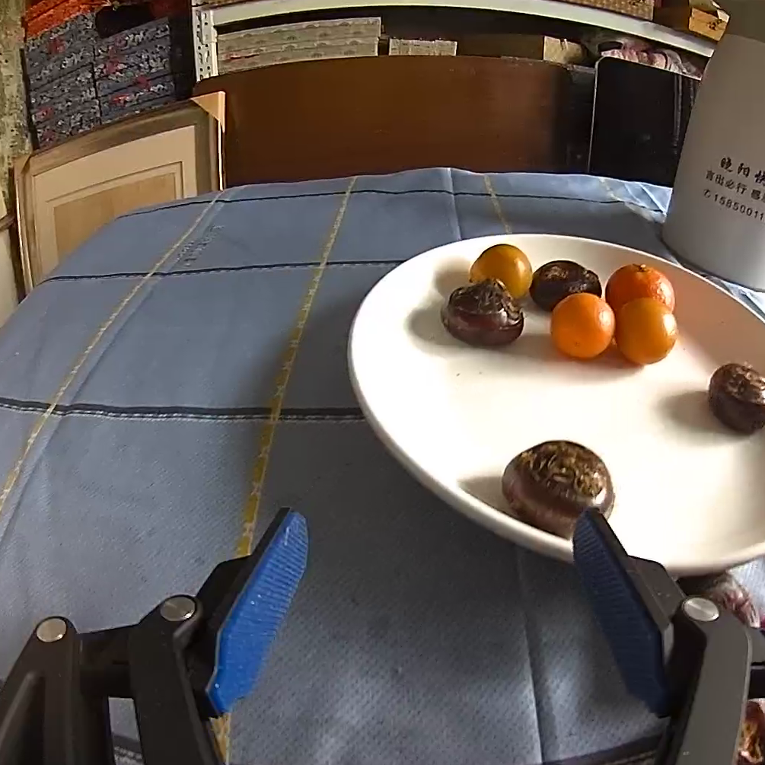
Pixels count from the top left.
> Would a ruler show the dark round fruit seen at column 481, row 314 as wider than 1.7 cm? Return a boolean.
True
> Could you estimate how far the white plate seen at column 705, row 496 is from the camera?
18.4 cm
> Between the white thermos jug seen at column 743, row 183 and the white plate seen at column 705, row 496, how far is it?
29.9 cm
